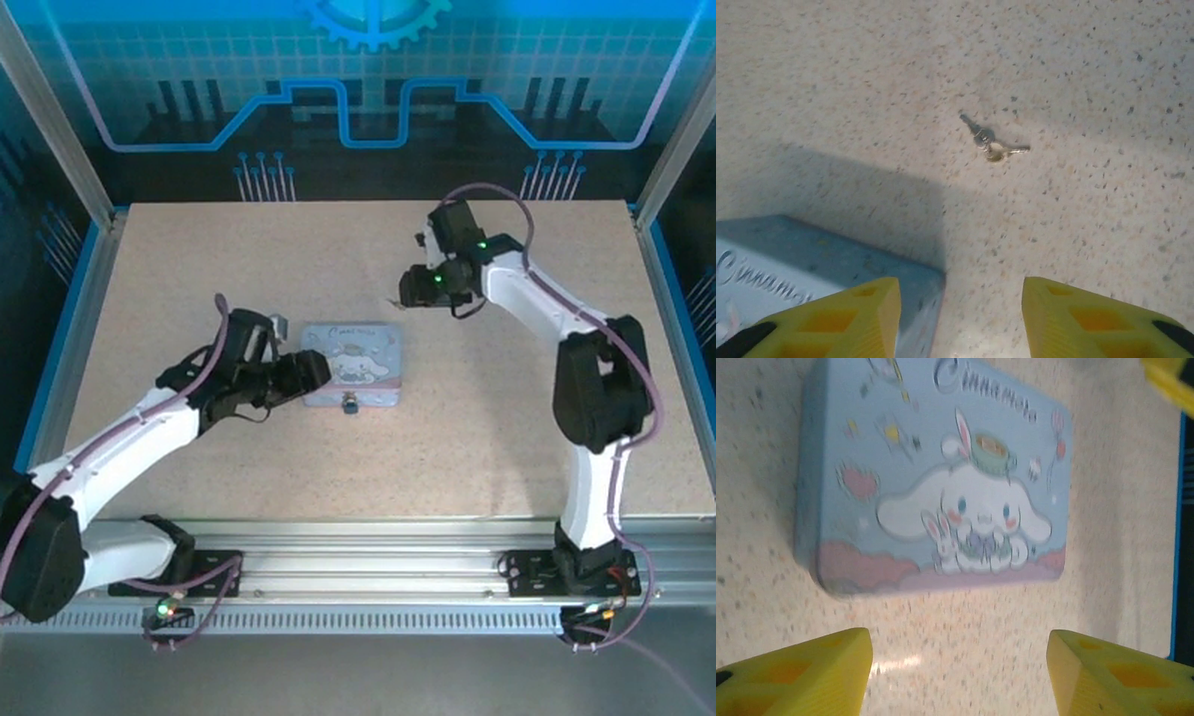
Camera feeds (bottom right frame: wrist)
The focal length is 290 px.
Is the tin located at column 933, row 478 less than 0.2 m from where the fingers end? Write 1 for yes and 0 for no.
1

